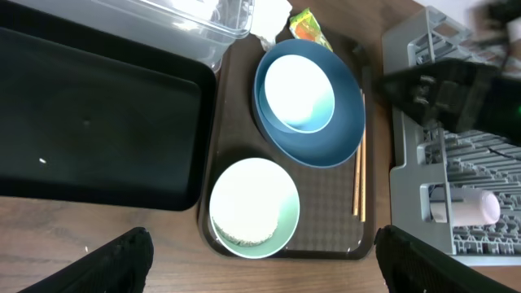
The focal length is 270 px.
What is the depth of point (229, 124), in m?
0.375
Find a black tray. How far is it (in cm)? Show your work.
Pixel: (107, 101)
Opposite edges: (94, 202), (109, 34)
Apparent span = sqrt((109 - 94)^2 + (202 - 34)^2) = 169 px
True span: about 18.9 cm
Distance = focal length * true span / apparent span = 270 * 18.9 / 169 = 30.2 cm
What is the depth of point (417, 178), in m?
0.454
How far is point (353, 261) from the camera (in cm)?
42.1
